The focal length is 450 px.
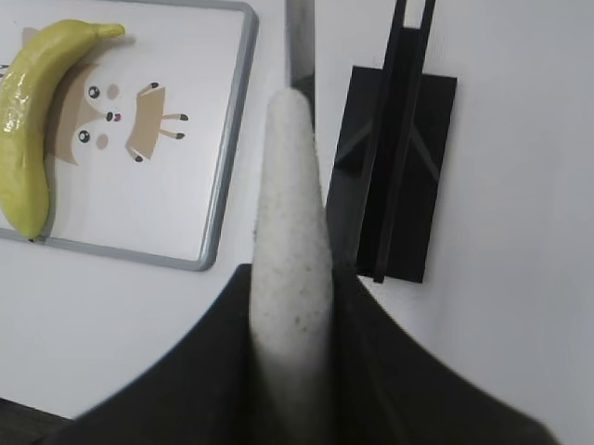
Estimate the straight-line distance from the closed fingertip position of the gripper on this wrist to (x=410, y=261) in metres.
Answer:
0.23

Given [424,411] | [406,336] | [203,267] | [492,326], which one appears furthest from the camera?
[203,267]

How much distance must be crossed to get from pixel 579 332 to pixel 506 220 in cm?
9.0

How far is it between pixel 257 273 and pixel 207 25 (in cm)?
33.4

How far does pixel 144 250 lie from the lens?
0.37 meters

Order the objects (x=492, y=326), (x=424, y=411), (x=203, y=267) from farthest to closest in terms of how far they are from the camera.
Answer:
(x=203, y=267), (x=492, y=326), (x=424, y=411)

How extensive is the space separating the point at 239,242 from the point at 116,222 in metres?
0.10

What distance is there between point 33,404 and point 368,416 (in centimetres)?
40.9

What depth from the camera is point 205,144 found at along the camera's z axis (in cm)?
37.0

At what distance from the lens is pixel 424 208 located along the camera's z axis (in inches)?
13.37

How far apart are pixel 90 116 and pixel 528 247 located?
1.192 feet

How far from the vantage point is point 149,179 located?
375 millimetres

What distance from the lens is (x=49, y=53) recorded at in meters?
0.37

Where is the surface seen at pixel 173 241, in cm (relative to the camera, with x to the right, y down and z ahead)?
(-10.1, 2.9, 36.6)

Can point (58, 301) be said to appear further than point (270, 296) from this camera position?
Yes

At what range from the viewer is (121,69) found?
39.0cm

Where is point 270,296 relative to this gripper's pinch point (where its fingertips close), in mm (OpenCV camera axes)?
(-5, -7, -27)

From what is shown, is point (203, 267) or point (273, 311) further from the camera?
point (203, 267)

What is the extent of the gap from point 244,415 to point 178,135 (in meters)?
0.32

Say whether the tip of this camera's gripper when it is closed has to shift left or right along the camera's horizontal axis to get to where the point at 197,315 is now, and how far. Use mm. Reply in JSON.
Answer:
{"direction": "left", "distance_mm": 79}

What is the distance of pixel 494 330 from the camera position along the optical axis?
0.33 m

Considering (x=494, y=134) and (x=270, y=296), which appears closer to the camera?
(x=270, y=296)

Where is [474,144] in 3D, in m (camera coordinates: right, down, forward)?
(0.132, -0.046, 0.343)

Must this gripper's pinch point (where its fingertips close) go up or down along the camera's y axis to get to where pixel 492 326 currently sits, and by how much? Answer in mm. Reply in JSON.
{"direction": "down", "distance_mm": 62}

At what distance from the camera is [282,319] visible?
0.09m

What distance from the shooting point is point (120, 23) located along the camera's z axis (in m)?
0.40

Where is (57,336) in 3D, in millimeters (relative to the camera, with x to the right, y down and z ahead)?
(-200, 109, 380)
